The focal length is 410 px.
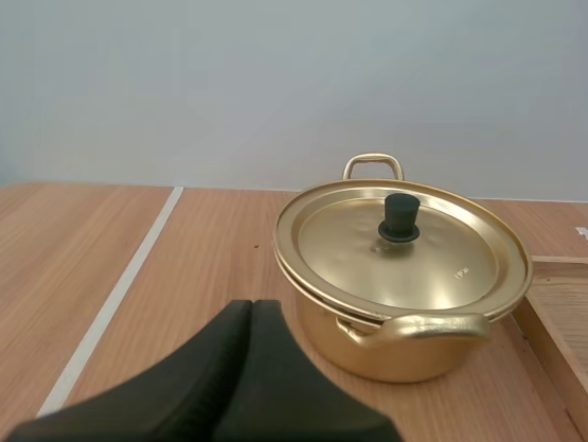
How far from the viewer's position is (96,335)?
0.299 metres

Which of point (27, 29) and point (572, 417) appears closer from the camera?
point (572, 417)

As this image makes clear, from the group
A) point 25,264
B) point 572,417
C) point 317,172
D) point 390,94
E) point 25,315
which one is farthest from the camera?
point 317,172

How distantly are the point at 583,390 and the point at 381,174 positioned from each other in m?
0.296

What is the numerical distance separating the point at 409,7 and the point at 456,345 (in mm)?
309

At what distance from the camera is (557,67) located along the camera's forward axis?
404 mm

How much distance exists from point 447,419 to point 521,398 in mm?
55

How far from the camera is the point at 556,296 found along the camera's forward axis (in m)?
0.330

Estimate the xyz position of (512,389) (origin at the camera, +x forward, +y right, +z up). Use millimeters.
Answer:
(266, 142, -110)

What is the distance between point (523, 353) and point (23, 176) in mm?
558

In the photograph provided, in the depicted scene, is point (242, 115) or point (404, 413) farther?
point (242, 115)

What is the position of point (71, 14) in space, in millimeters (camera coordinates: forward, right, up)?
(397, -217, 202)

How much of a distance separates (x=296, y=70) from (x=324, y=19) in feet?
0.183

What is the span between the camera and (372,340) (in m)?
0.222

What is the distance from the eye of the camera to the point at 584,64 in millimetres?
401

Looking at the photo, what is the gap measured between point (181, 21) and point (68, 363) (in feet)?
1.038

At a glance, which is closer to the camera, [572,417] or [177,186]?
[572,417]

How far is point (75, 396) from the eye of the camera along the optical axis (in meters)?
0.255

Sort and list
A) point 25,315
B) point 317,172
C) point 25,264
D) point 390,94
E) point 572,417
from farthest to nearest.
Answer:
point 317,172, point 390,94, point 25,264, point 25,315, point 572,417

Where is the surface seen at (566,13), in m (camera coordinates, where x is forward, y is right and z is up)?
(0.376, 0.255, 0.195)

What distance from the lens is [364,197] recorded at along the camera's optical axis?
0.339 meters

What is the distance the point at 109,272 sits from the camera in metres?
0.359

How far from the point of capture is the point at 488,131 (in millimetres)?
446
